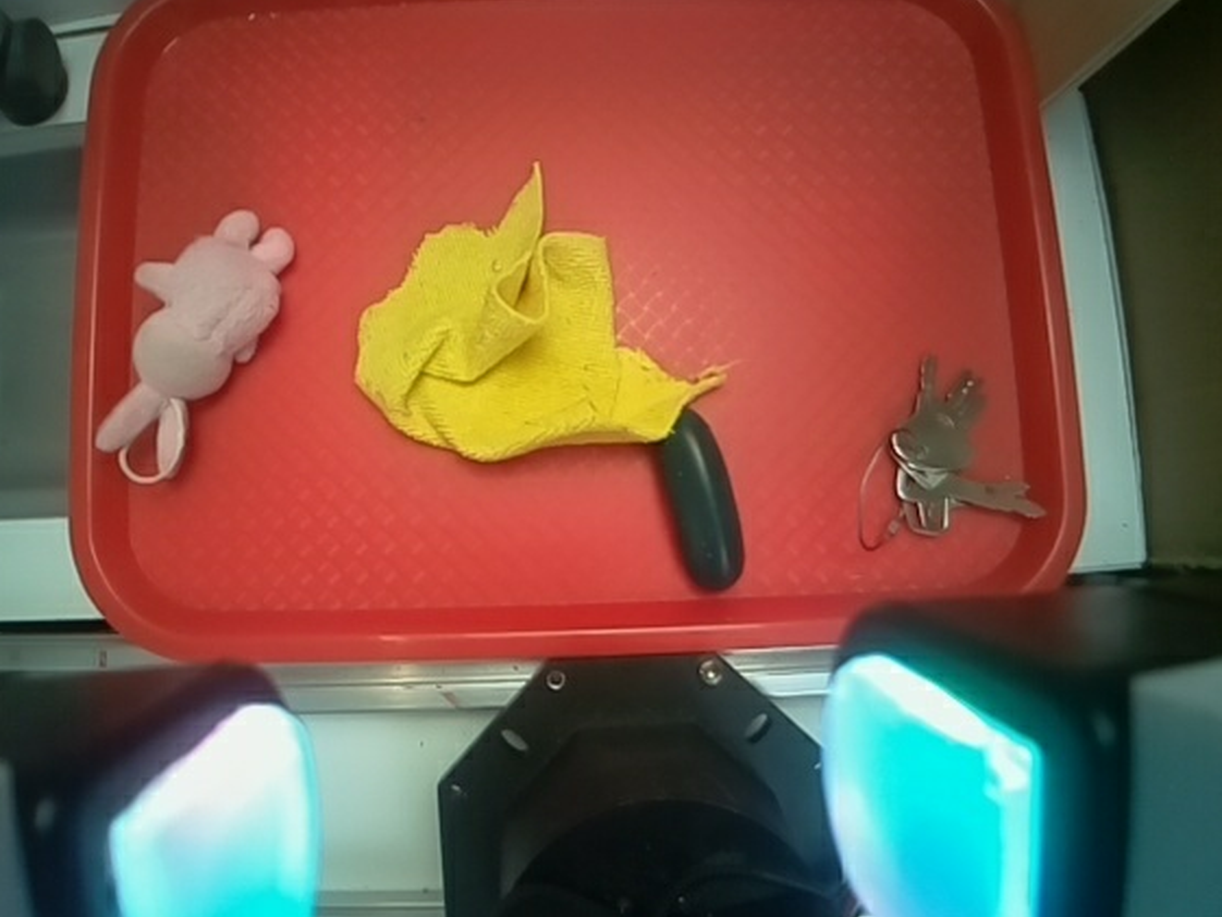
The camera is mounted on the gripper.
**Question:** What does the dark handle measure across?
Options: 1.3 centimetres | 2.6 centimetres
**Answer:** 2.6 centimetres

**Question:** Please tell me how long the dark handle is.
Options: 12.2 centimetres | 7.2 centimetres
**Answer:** 7.2 centimetres

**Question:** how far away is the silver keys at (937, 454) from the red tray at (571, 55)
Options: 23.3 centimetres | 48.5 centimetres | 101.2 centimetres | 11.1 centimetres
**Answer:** 23.3 centimetres

